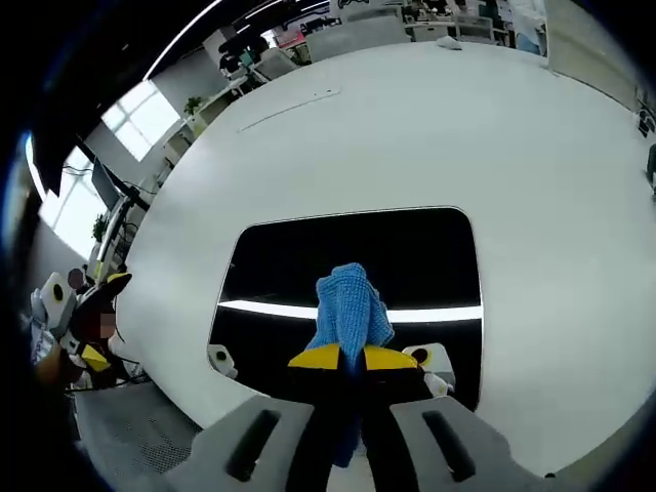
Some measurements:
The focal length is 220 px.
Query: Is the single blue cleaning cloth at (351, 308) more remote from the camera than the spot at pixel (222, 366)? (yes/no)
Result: No
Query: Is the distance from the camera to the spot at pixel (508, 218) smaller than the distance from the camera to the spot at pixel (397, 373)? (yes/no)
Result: No
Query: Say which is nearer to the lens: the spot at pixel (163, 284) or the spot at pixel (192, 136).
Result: The spot at pixel (163, 284)
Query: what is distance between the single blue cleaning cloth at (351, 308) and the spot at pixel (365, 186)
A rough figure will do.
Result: 129 mm
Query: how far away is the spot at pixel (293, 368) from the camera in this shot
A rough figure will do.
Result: 76 mm
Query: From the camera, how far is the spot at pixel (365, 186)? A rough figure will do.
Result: 197 mm
